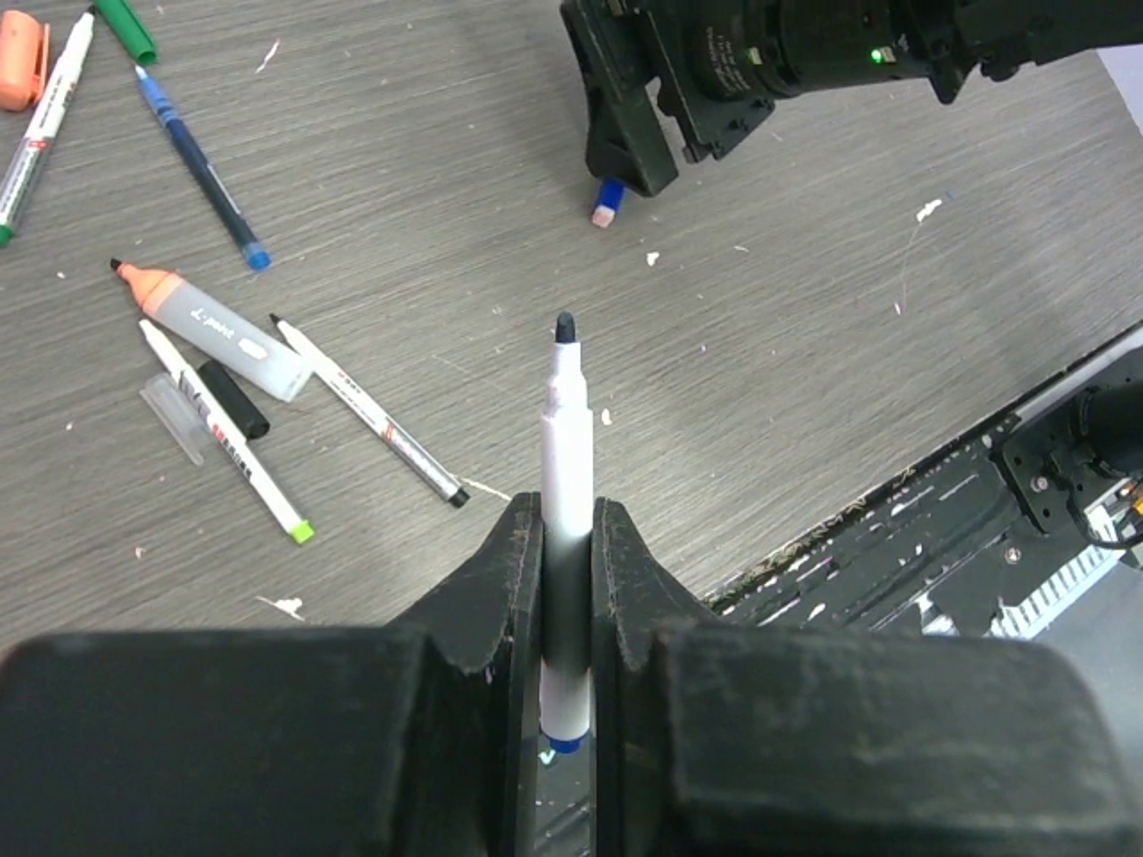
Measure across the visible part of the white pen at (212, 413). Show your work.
Actual span: about 12.9 cm
Edge pixels: (141, 319), (306, 539)
Span in the image = sqrt((306 - 141)^2 + (539 - 319)^2) = 275 px
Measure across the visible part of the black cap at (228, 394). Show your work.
Actual span: about 4.4 cm
Edge pixels: (204, 363), (263, 437)
Span in the image = sqrt((263 - 204)^2 + (437 - 363)^2) = 95 px
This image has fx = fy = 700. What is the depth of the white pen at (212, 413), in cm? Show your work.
Depth = focal length * actual span / span in the image = 700 * 12.9 / 275 = 32.8 cm
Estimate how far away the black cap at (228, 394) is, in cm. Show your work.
Depth = focal length * actual span / span in the image = 700 * 4.4 / 95 = 32.4 cm
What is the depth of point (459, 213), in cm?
39.2
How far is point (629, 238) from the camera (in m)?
0.424
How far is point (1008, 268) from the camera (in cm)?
52.4
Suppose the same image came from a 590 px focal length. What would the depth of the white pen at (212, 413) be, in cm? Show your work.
Depth = focal length * actual span / span in the image = 590 * 12.9 / 275 = 27.7 cm
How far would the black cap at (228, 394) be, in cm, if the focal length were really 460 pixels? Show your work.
Depth = focal length * actual span / span in the image = 460 * 4.4 / 95 = 21.3 cm
